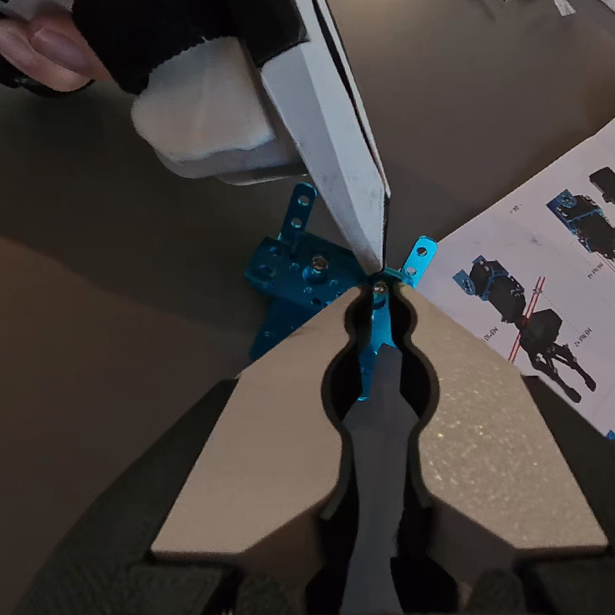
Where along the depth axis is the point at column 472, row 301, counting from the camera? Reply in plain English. From the viewpoint of this photo, the point at column 472, row 301 is 19.6cm away.
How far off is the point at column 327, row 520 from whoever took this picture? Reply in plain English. In camera coordinates, the point at column 327, row 520 has a depth of 6.8cm.
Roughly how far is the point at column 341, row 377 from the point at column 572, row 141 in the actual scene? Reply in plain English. Measured in 3D, the distance from the point at column 341, row 377 to the point at column 572, row 141 is 25.5cm.
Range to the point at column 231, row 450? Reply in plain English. The camera sees the point at column 231, row 450 at a depth of 8.2cm.
